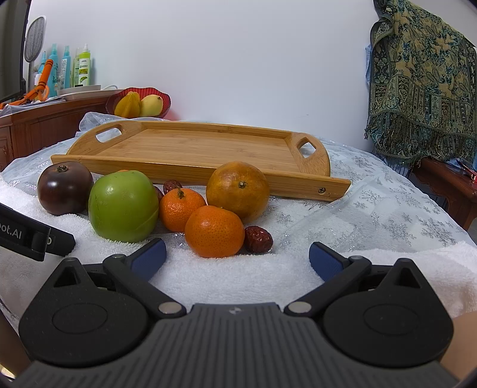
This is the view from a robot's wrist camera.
Let me know the depth of the white terry towel near (279,278). Tell me briefly.
In camera coordinates, the white terry towel near (279,278) has a depth of 12.5 cm.
Can I get the width of the orange near (214,231)? Tell me briefly.
The orange near (214,231) measures 4.0 cm across.
I need the actual distance from the shiny green apple near (123,203) to the orange near (214,231), not the on-screen one. Tell me briefly.
The distance from the shiny green apple near (123,203) to the orange near (214,231) is 6.5 cm.
